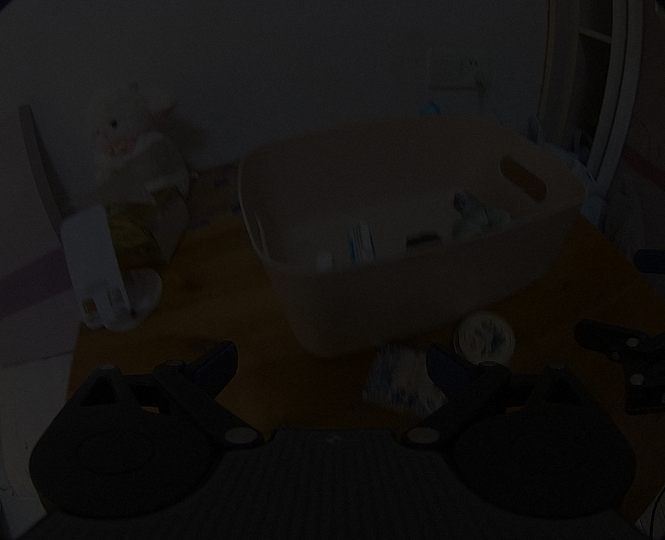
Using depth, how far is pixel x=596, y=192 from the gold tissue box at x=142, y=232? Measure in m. 0.899m
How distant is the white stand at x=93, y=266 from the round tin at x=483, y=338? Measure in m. 0.373m
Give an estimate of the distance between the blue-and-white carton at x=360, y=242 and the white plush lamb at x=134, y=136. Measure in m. 0.373m
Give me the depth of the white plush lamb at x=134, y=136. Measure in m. 0.360m
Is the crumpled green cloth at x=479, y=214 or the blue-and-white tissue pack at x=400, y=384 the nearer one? the blue-and-white tissue pack
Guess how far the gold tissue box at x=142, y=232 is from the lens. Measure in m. 0.322m
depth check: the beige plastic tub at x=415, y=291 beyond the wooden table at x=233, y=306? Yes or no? no
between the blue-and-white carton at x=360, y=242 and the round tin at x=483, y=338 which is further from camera the blue-and-white carton
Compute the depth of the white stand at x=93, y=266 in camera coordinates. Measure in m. 0.247m
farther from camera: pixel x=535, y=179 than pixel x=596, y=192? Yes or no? no
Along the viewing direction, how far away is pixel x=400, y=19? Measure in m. 0.435m
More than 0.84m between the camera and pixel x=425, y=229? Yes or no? no
